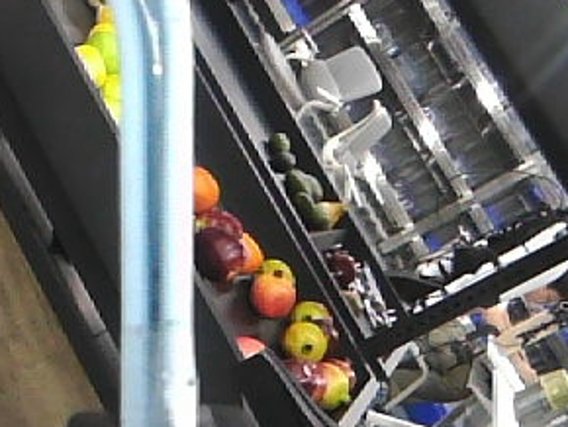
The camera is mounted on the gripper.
(1) How much farther from the viewer is the surface at [89, 249] than the surface at [153, 83]?
A: 1.13 metres
B: 0.58 metres
C: 0.30 metres
Solution: A
(2) Which of the surface at [224, 198] and the surface at [527, 53] is the camera farther from?
A: the surface at [527, 53]
B: the surface at [224, 198]
Solution: B
(3) Tell me by how much the surface at [351, 400] is farther from the camera than the surface at [6, 320].
A: 0.30 metres
B: 0.55 metres
Solution: A
(4) Guess how far the surface at [30, 337] is from the lens.
A: 0.31 metres
B: 0.15 metres
C: 0.64 metres
D: 1.30 metres
Solution: D
(5) Not the pixel distance, the real one: how far is the surface at [30, 337] from the surface at [351, 400]?
A: 0.57 metres
B: 0.93 metres
Solution: A
